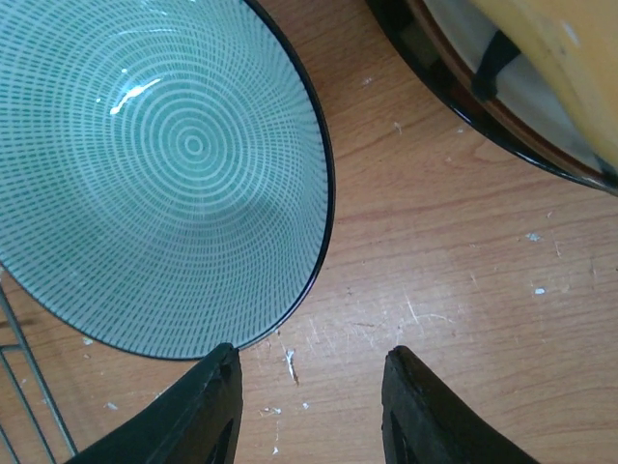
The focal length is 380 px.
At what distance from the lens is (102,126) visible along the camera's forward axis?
132 millimetres

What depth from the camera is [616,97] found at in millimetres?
64

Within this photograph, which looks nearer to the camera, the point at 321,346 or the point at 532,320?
the point at 532,320

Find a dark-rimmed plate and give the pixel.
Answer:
[512, 106]

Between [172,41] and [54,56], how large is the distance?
3.4 centimetres

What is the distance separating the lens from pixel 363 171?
0.143m

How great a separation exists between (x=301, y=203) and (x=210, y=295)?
4.5cm

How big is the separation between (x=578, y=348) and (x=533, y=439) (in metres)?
0.052

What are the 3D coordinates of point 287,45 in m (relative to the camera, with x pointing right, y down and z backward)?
(-0.004, -0.038, -0.079)

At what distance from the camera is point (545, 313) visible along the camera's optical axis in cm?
14.9

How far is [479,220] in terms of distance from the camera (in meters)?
0.141

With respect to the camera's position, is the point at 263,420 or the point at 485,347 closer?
the point at 485,347

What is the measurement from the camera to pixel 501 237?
14.2cm

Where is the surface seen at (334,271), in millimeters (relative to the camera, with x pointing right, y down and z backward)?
(11, 17, -161)

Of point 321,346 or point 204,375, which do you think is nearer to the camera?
point 204,375

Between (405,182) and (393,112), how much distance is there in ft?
0.084

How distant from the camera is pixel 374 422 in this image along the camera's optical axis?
0.186 metres

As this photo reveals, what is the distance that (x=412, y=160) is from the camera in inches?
5.44
